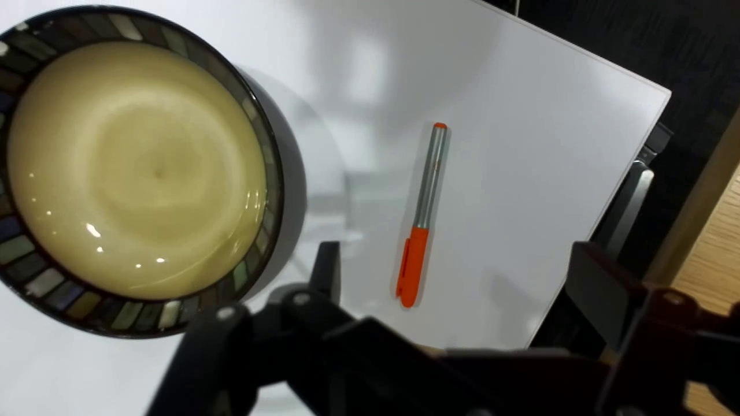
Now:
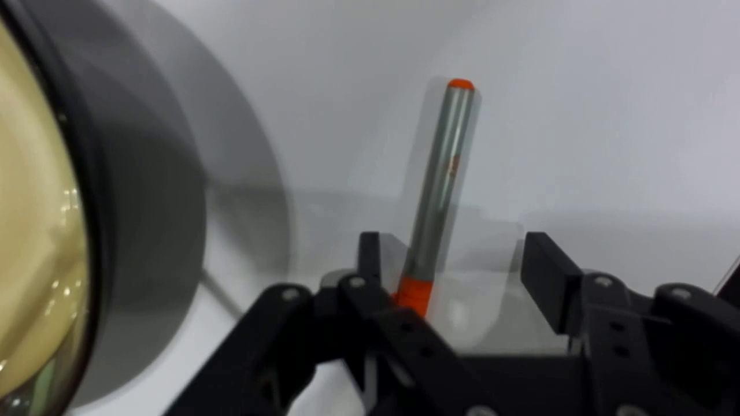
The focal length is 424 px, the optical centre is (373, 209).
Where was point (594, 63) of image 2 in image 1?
[509, 112]
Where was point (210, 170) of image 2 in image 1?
[309, 171]
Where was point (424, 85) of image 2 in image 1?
[421, 125]
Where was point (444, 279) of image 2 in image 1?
[435, 230]
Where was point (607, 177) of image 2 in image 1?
[522, 172]
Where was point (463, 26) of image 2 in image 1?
[440, 95]
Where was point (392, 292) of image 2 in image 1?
[406, 238]
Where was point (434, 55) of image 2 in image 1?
[426, 110]
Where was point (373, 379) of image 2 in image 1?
on the gripper
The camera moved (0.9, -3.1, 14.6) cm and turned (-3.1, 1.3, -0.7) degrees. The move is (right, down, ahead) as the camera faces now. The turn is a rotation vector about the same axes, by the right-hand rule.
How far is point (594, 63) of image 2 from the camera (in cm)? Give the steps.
In image 1: (509, 112)
Lens distortion: small
Without the rotation = (509, 112) rotated by (3.1, -1.3, 0.7) degrees = (502, 90)
Parallax in x = 502 - 594 = -92 px
Pixels from centre = 502 - 373 = 129 px
Depth = (focal length * move right - pixels from centre * move ahead) / parallax = (424 * 0.9 - 129 * 14.6) / (-92) = (381.6 - 1883.4) / (-92) = -1501.8 / (-92) = 16.3 cm
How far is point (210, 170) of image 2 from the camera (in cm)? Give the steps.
In image 1: (309, 171)
Lens distortion: small
Without the rotation = (309, 171) rotated by (3.1, -1.3, 0.7) degrees = (299, 147)
Parallax in x = 299 - 210 = 89 px
Pixels from centre = 299 - 373 = -74 px
Depth = (focal length * move right - pixels from centre * move ahead) / parallax = (424 * 0.9 - (-74) * 14.6) / 89 = (381.6 - (-1080.4)) / 89 = 1462 / 89 = 16.4 cm
